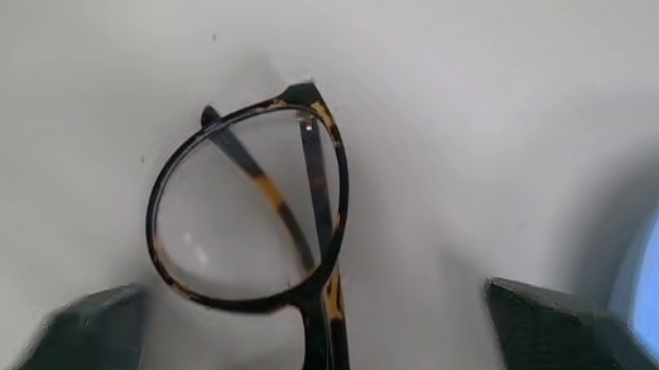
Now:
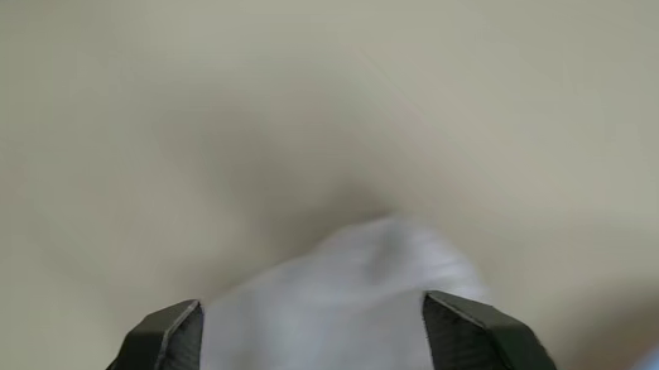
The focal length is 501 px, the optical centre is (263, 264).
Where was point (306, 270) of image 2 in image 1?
out of view
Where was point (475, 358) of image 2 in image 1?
on the gripper
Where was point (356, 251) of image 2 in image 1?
out of view
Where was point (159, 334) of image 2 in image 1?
on the gripper
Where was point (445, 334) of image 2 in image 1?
on the gripper
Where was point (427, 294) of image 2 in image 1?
on the gripper
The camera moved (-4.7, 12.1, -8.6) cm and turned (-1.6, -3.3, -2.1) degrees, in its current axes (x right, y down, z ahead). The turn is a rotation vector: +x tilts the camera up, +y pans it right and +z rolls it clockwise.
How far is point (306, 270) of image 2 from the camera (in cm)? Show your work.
Same point in image 1: out of view, so can't triangulate
Depth by eye ≈ 14.6 cm
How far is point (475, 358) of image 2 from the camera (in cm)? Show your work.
Same point in image 1: it moves with the camera, so can't triangulate
Depth by eye ≈ 7.7 cm
